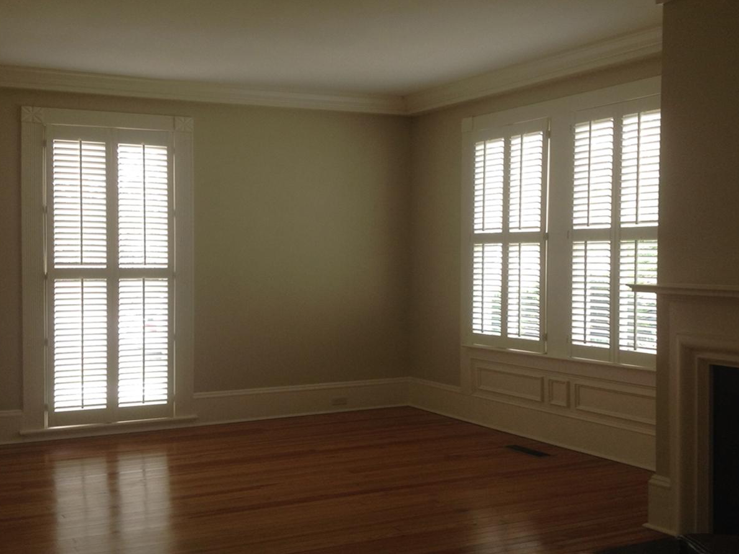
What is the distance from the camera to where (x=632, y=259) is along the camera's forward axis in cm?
529

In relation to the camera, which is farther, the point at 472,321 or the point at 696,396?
the point at 472,321

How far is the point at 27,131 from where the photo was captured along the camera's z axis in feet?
20.1

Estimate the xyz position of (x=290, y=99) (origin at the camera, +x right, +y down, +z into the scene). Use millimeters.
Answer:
(-679, -1534, 6978)

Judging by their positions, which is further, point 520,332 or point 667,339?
point 520,332

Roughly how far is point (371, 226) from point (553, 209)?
2.04 m

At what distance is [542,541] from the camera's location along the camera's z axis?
4.03m

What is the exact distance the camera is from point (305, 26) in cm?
501

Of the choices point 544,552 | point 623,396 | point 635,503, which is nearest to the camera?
point 544,552

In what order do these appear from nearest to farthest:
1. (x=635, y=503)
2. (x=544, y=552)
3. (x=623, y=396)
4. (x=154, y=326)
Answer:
(x=544, y=552) < (x=635, y=503) < (x=623, y=396) < (x=154, y=326)

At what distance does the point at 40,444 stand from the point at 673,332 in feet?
15.1

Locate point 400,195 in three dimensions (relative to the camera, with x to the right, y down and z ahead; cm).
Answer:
(29, -76, 761)

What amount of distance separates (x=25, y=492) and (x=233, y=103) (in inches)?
138

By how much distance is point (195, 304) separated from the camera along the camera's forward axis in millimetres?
6705

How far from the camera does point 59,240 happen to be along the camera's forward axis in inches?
245

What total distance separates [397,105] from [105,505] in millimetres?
4390

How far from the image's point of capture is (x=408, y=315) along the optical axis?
7.70 metres

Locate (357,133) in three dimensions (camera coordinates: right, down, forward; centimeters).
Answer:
(-11, -131, 738)

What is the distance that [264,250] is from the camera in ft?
23.0

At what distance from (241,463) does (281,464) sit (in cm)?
28

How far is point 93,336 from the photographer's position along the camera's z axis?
6266mm

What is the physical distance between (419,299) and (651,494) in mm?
3599
